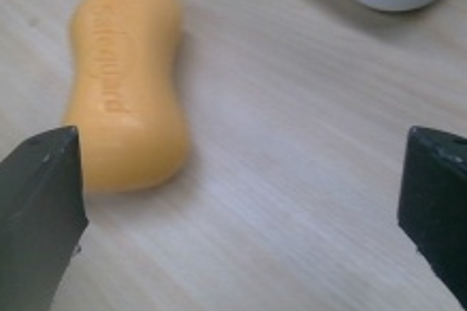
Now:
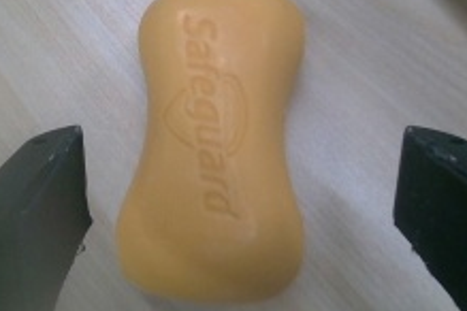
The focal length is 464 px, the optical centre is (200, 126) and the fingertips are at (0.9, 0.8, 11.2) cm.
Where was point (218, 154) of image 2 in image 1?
[115, 78]
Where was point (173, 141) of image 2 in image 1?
[85, 77]
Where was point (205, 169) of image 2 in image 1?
[106, 88]
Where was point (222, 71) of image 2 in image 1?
[117, 31]
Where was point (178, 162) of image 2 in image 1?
[88, 88]
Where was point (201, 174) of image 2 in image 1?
[103, 91]
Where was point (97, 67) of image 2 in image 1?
[46, 68]
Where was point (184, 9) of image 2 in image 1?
[92, 3]
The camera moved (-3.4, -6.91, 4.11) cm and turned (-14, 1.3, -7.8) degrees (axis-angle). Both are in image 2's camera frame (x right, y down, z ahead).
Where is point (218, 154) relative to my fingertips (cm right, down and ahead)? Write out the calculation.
Same point in image 1: (115, 78)
Lens distortion: small
Corrected for the turn = (115, 78) rotated by (14, -1.3, 7.8) degrees = (114, -55)
Disparity in y = -55 - 154 = -209 px
Pixels from centre = -55 - 126 = -181 px
Depth = (focal length * move down - pixels from centre * move ahead) / disparity = (464 * (-6.91) - (-181) * 4.11) / (-209) = (-3206.24 - (-743.91)) / (-209) = -2462.33 / (-209) = 11.8 cm
Right of the camera = (x - centre x) * depth / focal length = (218 - 200) * 11.8 / 464 = 0.5 cm
Down from the camera = (y - centre y) * depth / focal length = (154 - 126) * 11.8 / 464 = 0.7 cm
Offset = (right, down, depth) - fingertips = (0.5, 0.7, 11.8) - (0.9, 0.8, 11.2) = (-0.4, -0.1, 0.6) cm
Between the fingers? maybe
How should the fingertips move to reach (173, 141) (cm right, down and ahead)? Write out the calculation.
Same point in image 1: (85, 77)
Lens distortion: small
Corrected for the turn = (85, 77) rotated by (14, -1.3, 7.8) degrees = (82, -61)
Disparity in y = -61 - 141 = -202 px
Pixels from centre = -61 - 126 = -187 px
Depth = (focal length * move down - pixels from centre * move ahead) / disparity = (464 * (-6.91) - (-187) * 4.11) / (-202) = (-3206.24 - (-768.57)) / (-202) = -2437.67 / (-202) = 12.1 cm
Right of the camera = (x - centre x) * depth / focal length = (173 - 200) * 12.1 / 464 = -0.7 cm
Down from the camera = (y - centre y) * depth / focal length = (141 - 126) * 12.1 / 464 = 0.4 cm
Offset = (right, down, depth) - fingertips = (-0.7, 0.4, 12.1) - (0.9, 0.8, 11.2) = (-1.6, -0.4, 0.9) cm
Between the fingers? maybe
